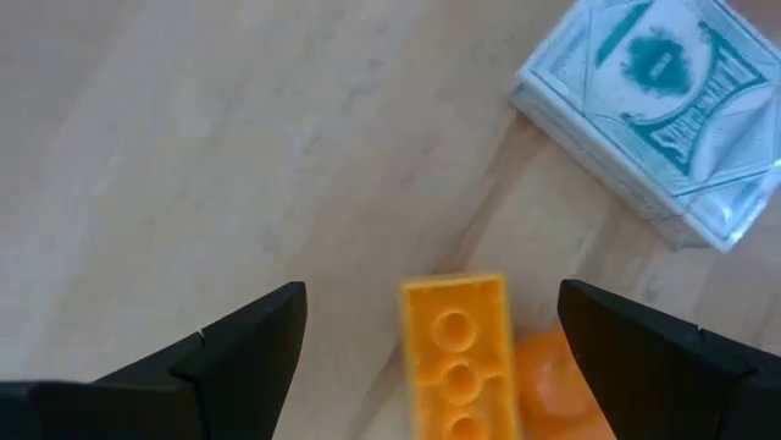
Does the direction the gripper faces take it within 4 cm of the yellow-orange brick?
yes
